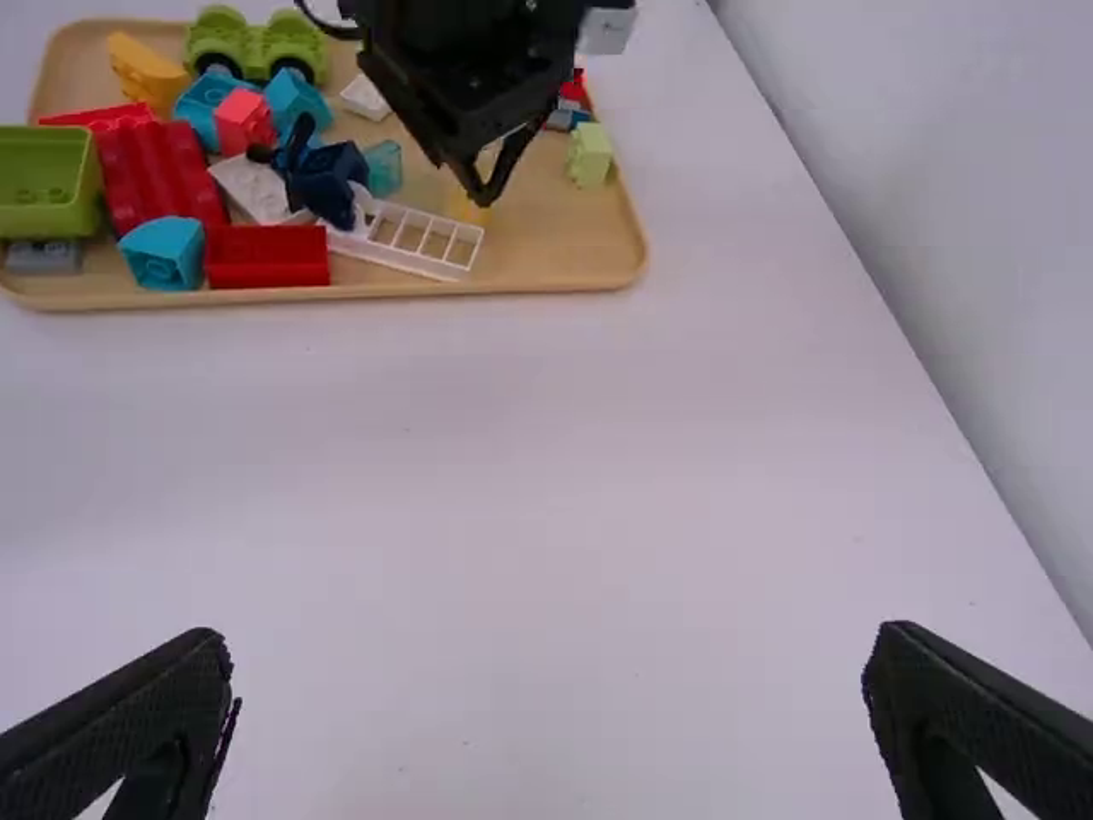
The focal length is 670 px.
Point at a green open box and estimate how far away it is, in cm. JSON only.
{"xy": [50, 181], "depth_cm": 36.6}
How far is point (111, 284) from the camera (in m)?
0.366
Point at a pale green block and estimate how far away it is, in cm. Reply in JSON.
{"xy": [590, 154], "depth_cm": 46.2}
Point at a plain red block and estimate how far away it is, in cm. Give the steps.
Pixel: (267, 257)
Endpoints: (205, 257), (328, 257)
Apparent size = 328 - 205 = 123 px
Real size ≈ 6.5 cm
Depth = focal length * real size / apparent size = 670 * 6.5 / 123 = 35.4 cm
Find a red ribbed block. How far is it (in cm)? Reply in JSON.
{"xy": [159, 176], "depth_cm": 38.1}
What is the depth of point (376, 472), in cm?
34.0
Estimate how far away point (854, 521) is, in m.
0.378
